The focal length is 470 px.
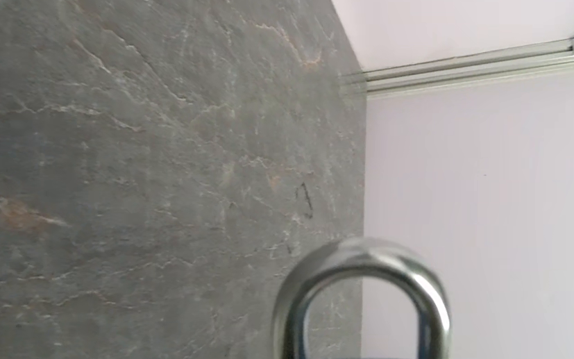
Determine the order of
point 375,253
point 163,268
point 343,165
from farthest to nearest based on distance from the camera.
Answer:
1. point 343,165
2. point 163,268
3. point 375,253

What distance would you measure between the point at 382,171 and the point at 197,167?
20.11 inches

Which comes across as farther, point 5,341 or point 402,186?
point 402,186

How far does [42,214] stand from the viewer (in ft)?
0.727

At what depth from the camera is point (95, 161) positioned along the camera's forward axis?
25.0cm

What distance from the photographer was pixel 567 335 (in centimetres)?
59.8

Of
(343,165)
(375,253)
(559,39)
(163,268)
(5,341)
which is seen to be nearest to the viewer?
(375,253)

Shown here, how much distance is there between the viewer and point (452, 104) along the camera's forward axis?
30.59 inches

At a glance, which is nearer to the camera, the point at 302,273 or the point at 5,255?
the point at 302,273

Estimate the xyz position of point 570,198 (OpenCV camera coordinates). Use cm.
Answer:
(42.8, 2.6, 65.1)

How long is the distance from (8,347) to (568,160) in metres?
0.722

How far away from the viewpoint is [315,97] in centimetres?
54.9

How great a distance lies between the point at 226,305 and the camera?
34.8cm

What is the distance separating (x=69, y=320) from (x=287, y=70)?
315 mm

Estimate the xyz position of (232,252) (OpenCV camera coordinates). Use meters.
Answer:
(-0.037, 0.050, 0.360)

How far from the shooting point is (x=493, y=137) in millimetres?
729

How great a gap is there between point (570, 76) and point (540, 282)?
32.3 centimetres

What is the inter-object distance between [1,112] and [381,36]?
63.8 centimetres

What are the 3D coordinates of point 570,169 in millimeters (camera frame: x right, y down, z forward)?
(438, -15, 664)

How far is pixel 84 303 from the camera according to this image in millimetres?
238

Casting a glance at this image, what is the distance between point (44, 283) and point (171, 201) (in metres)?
0.092

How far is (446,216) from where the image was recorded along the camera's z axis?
71.7 cm

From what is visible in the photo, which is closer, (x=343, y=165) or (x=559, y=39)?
(x=343, y=165)
